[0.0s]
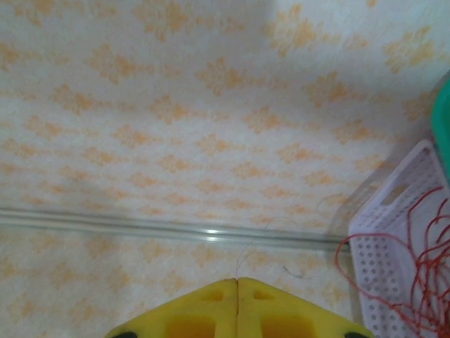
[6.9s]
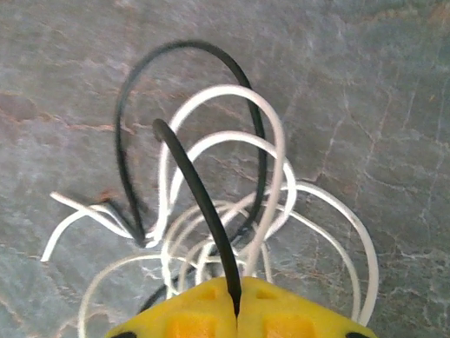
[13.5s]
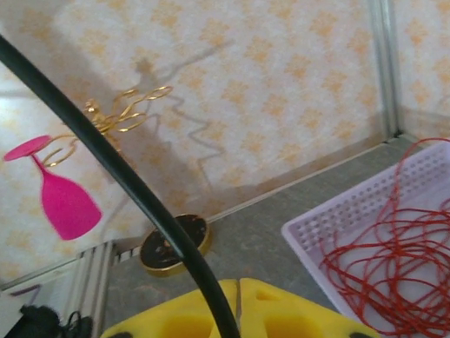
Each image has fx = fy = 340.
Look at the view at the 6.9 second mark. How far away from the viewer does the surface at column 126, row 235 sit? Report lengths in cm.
17 cm

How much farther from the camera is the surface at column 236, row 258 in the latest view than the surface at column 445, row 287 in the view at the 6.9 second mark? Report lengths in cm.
52 cm

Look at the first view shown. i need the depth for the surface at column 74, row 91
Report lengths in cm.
42 cm

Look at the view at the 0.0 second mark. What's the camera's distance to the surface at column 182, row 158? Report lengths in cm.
55 cm

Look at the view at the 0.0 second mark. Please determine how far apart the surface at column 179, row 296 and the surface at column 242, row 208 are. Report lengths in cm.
25 cm

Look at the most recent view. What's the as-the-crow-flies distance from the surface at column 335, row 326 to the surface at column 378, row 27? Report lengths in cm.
75 cm

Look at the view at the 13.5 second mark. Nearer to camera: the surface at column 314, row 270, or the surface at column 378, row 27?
The surface at column 314, row 270

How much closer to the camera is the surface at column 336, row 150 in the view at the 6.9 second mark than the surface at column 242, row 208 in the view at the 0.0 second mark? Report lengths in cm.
59 cm

